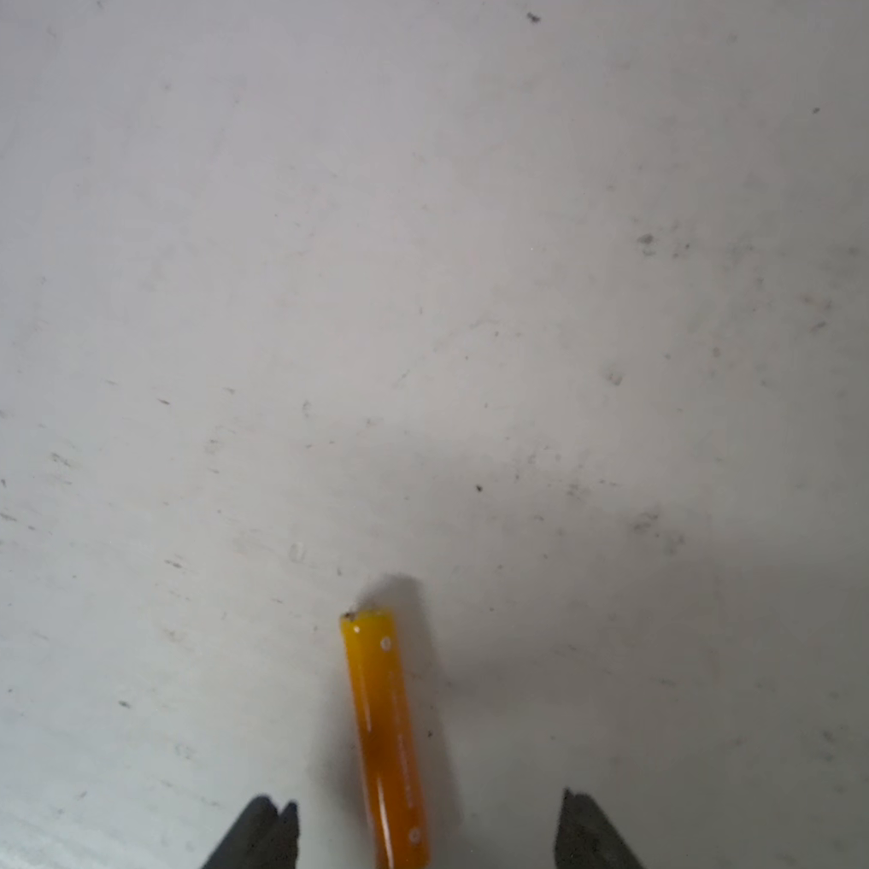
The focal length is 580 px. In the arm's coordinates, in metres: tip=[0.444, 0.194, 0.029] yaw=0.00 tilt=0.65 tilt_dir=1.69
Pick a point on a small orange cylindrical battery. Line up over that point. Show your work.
Small orange cylindrical battery: pixel (393, 790)
Spot straight below the gripper: (421, 805)
Gap right in the image ≈ -0.005 m
Gap up in the image ≈ 0.002 m
Image right, in the arm's axes = (cos(yaw), sin(yaw)) = (cos(0.00), sin(0.00)) = (1.000, 0.000)
Image up, in the arm's axes = (-sin(yaw), cos(yaw)) = (0.000, 1.000)
Move = gap right × image right + gap up × image up = -0.005 × (1.000, 0.000) + 0.002 × (0.000, 1.000) = (-0.005, 0.002) m
Goal = tip + move = (0.444, 0.194) + (-0.005, 0.002) = (0.439, 0.196) m
Length of the move = √((-0.005)² + 0.002²) = 0.005 m
Lined up already (within 0.02 m)? 0.005 < 0.02, so yes
